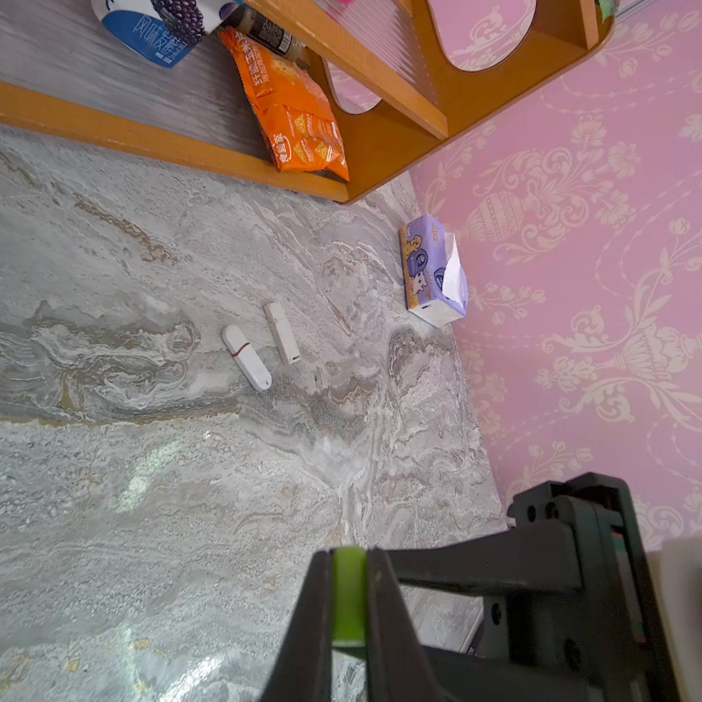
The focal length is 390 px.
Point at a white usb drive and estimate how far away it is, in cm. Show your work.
Location: (235, 340)
Endpoints: (226, 327), (267, 388)
Span in pixels = √((267 - 226)² + (388 - 327)²) = 73 px
True span ≈ 5.8 cm
Distance = focal length × true span / span in pixels = 390 × 5.8 / 73 = 31.0 cm
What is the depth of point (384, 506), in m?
0.433
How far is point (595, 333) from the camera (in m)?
0.643
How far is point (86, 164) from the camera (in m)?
0.267
